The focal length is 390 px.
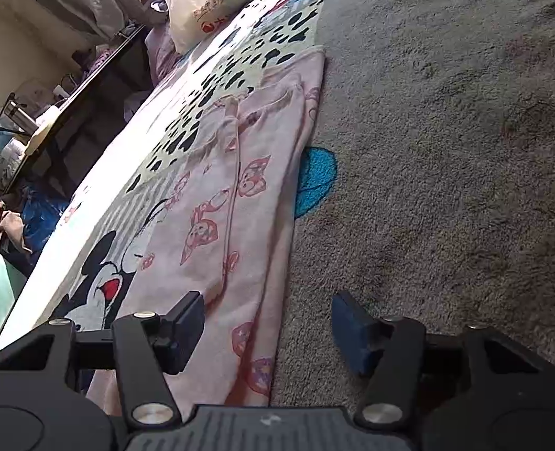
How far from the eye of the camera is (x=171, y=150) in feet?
1.487

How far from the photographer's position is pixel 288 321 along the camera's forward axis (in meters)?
0.168

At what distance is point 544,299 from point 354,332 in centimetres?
6.1

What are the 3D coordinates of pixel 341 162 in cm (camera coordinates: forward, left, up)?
(20.9, -3.5, 3.4)

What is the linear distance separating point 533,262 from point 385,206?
0.075 m

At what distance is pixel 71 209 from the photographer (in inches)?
29.96

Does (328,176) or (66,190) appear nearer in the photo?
(328,176)

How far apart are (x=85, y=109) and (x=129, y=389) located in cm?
229.2

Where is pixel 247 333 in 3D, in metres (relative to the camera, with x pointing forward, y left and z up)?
(0.165, 0.013, -0.047)

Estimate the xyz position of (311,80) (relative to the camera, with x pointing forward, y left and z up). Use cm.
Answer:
(29.4, -2.7, 11.4)

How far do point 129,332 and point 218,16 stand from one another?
1.078 meters

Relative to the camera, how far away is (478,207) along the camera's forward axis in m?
0.133

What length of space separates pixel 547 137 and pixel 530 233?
4.6cm

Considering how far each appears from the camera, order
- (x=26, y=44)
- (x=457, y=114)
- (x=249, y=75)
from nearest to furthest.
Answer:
(x=457, y=114)
(x=249, y=75)
(x=26, y=44)

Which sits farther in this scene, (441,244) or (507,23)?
(507,23)

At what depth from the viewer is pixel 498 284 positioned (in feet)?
0.365

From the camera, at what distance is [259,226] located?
209 millimetres

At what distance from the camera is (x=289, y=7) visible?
21.42 inches

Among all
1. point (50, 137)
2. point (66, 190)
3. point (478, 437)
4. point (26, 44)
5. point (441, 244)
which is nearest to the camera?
point (478, 437)

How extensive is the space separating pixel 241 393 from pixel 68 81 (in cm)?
211.4

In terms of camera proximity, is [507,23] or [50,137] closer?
[507,23]

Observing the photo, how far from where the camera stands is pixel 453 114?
6.77 inches

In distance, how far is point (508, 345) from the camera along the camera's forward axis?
0.071 metres
